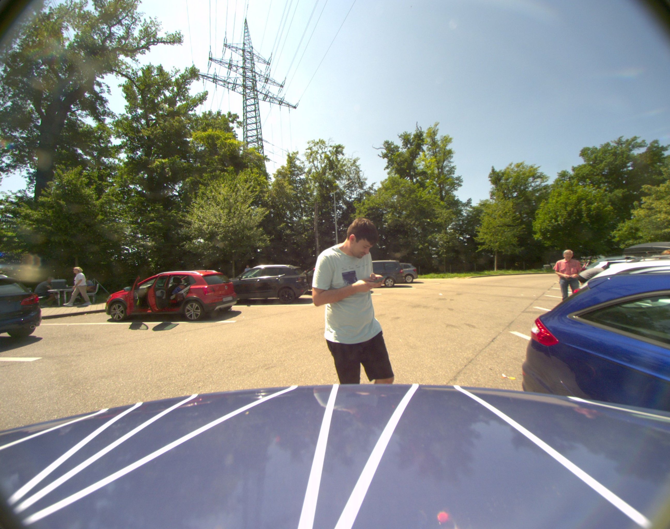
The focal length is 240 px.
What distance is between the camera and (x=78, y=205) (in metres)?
12.1

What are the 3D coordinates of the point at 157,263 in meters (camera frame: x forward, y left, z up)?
(19.35, 14.73, 0.29)

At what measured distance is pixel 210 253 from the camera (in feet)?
57.1

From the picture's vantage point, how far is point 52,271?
16.2 meters

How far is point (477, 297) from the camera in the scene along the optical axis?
10.5m

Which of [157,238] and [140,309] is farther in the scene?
[157,238]

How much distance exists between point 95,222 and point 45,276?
31.6ft

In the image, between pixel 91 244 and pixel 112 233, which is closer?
pixel 91 244

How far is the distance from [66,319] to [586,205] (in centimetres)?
3861

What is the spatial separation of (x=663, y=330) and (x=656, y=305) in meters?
0.19

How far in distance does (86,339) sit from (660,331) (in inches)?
366

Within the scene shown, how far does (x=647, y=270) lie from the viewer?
3236 millimetres

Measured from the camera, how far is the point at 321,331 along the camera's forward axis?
1672 mm

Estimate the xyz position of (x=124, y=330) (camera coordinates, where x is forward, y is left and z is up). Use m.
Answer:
(6.65, 5.99, -1.79)

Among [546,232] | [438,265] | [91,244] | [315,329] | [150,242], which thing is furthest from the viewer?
[438,265]

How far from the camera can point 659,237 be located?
45.9ft

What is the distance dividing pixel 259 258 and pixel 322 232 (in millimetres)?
10432

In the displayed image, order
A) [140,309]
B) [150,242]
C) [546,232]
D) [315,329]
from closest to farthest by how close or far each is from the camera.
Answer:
[315,329] < [140,309] < [150,242] < [546,232]

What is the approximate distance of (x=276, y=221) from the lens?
23.6m

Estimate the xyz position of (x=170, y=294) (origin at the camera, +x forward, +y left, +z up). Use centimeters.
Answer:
(718, 506, -85)

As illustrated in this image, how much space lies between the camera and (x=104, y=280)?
1804cm

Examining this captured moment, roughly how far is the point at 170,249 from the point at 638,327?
85.9 ft

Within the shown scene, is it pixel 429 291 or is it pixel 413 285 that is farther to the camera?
pixel 413 285
